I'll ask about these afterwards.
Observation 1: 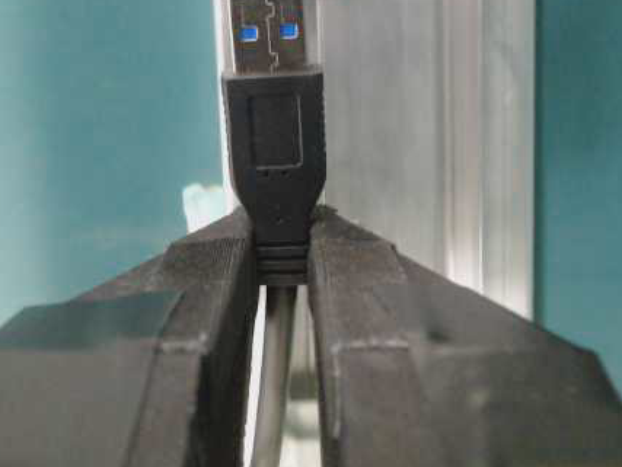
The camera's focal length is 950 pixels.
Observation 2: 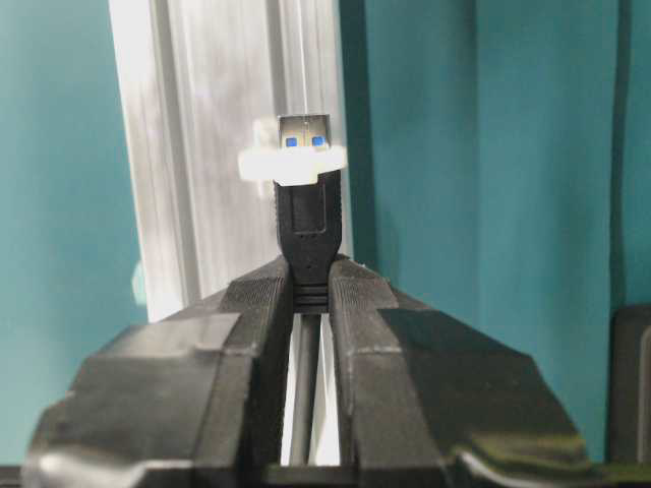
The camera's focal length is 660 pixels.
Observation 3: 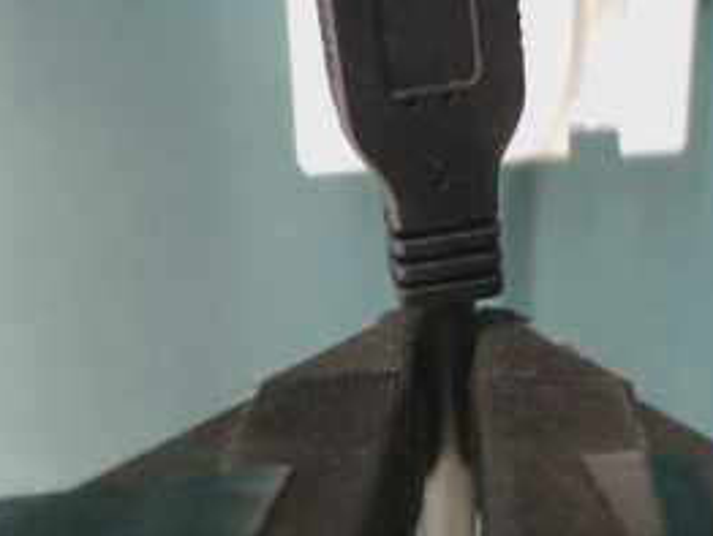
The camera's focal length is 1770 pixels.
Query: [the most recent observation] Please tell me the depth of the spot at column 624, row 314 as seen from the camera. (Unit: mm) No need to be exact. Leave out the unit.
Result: 321
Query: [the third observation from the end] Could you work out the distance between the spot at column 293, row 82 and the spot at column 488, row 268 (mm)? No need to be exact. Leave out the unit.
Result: 63
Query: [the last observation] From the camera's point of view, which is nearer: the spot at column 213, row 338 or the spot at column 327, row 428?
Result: spot at column 327, row 428
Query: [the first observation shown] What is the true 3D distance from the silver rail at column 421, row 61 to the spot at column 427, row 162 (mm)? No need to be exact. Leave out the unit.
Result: 19
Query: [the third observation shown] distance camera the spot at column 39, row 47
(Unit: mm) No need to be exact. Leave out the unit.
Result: 287
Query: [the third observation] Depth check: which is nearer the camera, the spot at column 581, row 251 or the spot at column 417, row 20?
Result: spot at column 417, row 20
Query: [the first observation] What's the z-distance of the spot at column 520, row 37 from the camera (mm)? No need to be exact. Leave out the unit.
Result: 177
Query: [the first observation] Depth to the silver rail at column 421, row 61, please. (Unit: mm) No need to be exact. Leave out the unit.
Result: 179
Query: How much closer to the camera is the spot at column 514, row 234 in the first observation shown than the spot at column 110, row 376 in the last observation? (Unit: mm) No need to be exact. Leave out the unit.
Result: 138
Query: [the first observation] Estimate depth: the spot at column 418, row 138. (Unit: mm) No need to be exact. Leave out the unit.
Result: 182
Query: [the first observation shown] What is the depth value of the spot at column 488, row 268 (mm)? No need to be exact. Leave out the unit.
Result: 188
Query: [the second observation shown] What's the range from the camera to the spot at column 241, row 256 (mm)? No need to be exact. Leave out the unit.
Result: 205
